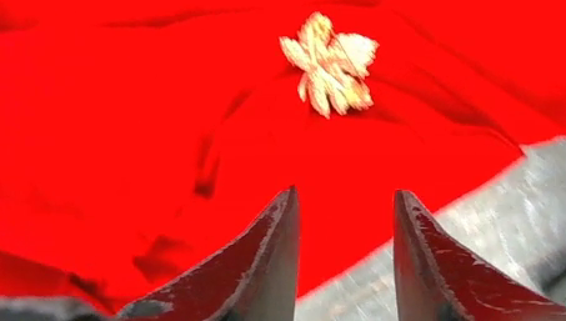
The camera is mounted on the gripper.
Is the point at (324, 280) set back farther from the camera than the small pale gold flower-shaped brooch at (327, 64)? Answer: yes
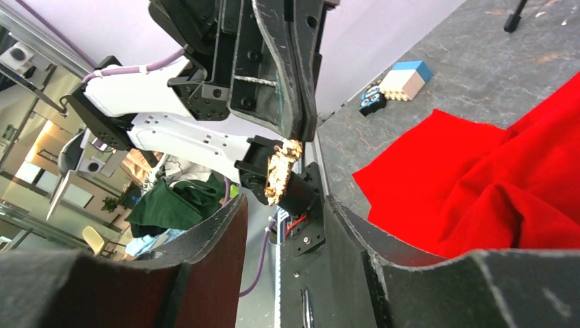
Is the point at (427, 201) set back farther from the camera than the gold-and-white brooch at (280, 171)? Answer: yes
